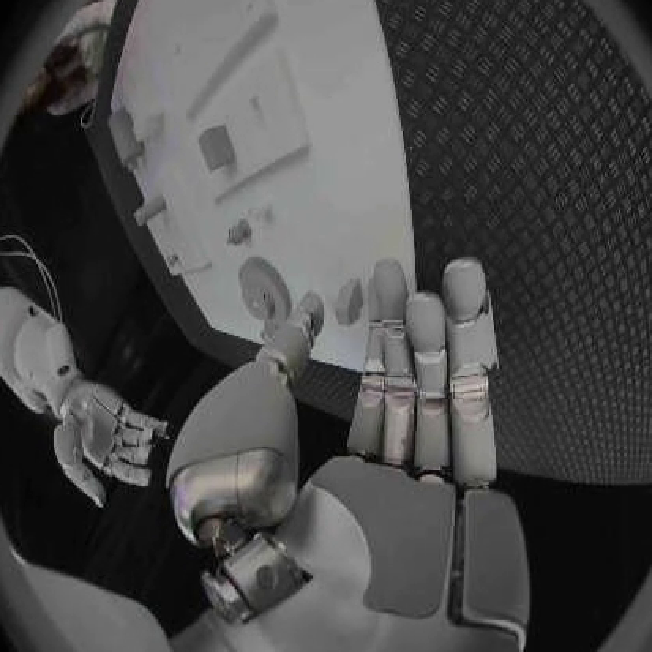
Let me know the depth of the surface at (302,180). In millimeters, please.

123 mm.

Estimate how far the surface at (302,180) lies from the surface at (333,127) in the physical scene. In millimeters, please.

35 mm.

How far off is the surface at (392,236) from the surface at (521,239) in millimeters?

74 mm.

